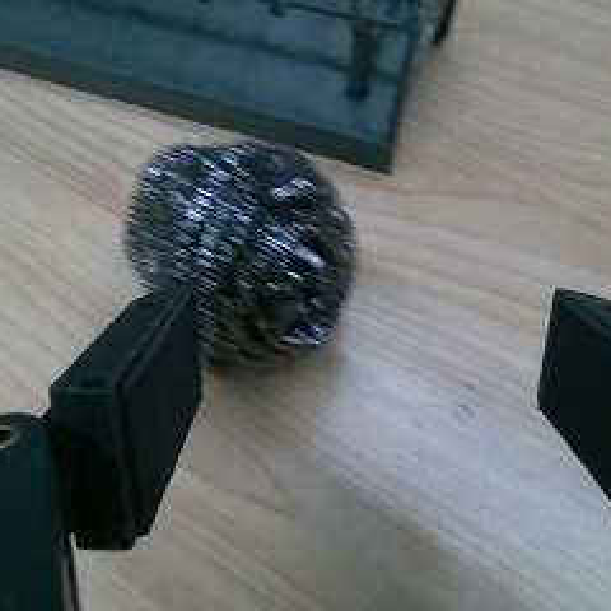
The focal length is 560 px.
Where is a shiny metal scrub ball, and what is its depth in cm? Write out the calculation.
Position in the image: (240, 232)
Edge pixels: (128, 254), (355, 254)
Size in pixels = 355 - 128 = 227 px
Real size ≈ 5.5 cm
Depth = focal length · real size / size in pixels = 560 · 5.5 / 227 = 13.6 cm
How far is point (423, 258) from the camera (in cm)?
18.5
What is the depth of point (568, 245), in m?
0.19
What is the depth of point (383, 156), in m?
0.20
